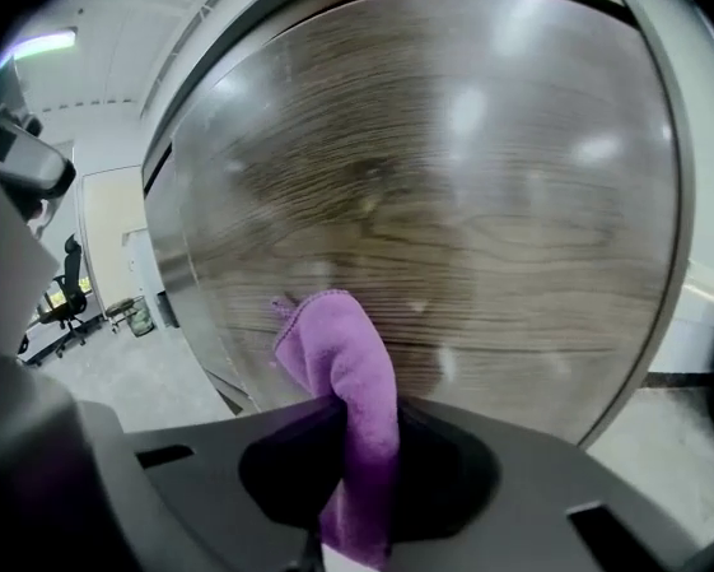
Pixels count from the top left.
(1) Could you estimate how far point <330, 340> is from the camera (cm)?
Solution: It's roughly 10.0 centimetres from the lens.
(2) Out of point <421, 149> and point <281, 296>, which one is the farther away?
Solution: My answer is point <281, 296>.
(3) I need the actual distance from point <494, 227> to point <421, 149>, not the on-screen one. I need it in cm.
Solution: 4.7 centimetres
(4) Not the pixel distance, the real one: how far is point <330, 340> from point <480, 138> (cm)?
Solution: It's about 12.0 centimetres.
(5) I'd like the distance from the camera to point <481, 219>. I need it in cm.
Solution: Its depth is about 7.2 centimetres.
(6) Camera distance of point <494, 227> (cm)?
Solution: That's 7.1 centimetres.
